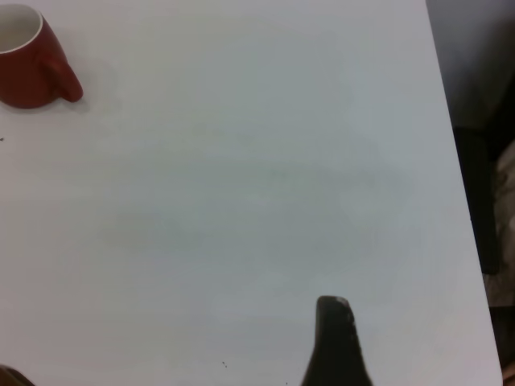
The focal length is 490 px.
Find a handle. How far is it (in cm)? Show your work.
Pixel: (59, 70)
Opposite edges: (49, 54), (77, 100)
Span in the image = √((77 − 49)² + (100 − 54)²) = 54 px
Real span ≈ 5.9 cm
Distance from the camera = focal length × real span / span in the image = 490 × 5.9 / 54 = 53.5 cm
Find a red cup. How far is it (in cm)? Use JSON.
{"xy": [36, 72], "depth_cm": 52.7}
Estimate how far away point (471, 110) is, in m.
1.130
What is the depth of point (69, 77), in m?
0.542
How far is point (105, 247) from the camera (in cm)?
49.3
